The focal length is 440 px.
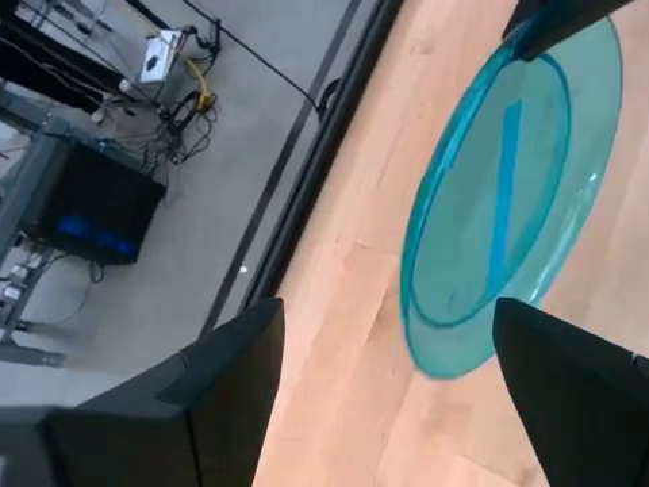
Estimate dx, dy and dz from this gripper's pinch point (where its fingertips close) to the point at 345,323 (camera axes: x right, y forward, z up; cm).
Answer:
(0.1, 24.8, -4.5)

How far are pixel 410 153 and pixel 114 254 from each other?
2.306 meters

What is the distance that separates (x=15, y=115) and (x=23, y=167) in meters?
0.313

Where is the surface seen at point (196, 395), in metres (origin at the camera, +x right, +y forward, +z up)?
(-0.017, 0.061, -0.021)

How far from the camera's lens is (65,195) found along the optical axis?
212.1 cm

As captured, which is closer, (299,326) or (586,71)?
(586,71)

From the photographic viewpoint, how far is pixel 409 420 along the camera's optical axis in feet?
0.975

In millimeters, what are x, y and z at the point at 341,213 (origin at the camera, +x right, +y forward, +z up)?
(16, 403, 28)

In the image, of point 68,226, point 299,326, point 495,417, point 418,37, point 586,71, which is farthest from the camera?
point 68,226

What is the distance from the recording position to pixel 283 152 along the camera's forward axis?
6.524 feet

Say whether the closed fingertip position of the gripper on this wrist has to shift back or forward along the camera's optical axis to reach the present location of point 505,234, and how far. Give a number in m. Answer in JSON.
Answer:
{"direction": "forward", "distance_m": 0.080}

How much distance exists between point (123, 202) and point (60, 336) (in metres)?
0.996

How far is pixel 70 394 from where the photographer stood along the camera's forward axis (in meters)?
2.377

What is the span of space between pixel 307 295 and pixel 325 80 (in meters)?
1.768

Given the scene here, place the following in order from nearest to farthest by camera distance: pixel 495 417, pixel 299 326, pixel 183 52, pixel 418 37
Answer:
1. pixel 495 417
2. pixel 299 326
3. pixel 418 37
4. pixel 183 52

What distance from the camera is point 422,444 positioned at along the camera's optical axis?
28.6 centimetres

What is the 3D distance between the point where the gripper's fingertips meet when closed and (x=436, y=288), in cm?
5.9

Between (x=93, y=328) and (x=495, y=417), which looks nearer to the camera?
(x=495, y=417)

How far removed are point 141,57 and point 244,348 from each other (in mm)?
3433

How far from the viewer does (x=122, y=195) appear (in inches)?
91.12

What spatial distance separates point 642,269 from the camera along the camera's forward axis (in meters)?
0.243

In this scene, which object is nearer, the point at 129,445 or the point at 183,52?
the point at 129,445

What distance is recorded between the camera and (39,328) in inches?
112.90

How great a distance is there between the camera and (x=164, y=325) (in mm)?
2082

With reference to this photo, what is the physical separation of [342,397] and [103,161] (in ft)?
7.315

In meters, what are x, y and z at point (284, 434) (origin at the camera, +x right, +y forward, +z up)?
(-0.032, 0.355, -0.155)

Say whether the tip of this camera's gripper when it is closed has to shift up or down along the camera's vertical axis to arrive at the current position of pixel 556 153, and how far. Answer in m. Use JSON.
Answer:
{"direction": "up", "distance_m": 0.060}
